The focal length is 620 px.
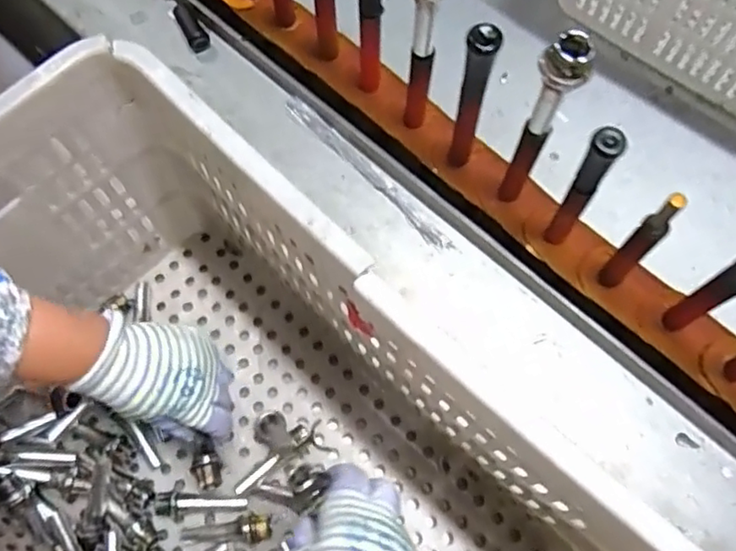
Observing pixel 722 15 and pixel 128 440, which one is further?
pixel 128 440

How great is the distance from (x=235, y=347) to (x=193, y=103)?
11.81 inches

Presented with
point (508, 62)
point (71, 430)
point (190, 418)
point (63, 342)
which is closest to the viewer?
point (63, 342)

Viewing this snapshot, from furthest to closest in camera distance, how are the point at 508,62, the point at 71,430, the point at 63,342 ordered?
the point at 71,430 → the point at 508,62 → the point at 63,342

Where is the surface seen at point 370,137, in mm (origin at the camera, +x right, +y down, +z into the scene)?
(2, -118, 526)

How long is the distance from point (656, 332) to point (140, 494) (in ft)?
1.53

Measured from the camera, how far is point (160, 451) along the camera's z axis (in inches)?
23.69

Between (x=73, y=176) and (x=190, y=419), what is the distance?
223mm

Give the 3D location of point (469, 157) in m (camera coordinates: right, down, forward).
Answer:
(0.081, -0.095, 0.494)

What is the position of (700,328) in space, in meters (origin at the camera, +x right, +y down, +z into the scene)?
(0.238, 0.038, 0.442)

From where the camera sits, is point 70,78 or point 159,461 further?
point 159,461

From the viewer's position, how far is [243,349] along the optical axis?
645mm

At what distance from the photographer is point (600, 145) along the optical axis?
0.34 meters

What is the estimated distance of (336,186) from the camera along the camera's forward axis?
1.699 feet

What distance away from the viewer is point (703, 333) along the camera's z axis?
0.44m

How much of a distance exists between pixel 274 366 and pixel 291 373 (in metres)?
0.02

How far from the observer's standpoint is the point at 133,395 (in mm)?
466

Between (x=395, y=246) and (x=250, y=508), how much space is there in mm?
291

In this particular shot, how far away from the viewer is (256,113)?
0.55 metres

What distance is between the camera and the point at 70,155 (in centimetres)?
49.2

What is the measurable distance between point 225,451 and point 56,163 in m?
0.31

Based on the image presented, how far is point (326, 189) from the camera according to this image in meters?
0.52

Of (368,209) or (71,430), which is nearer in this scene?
(368,209)
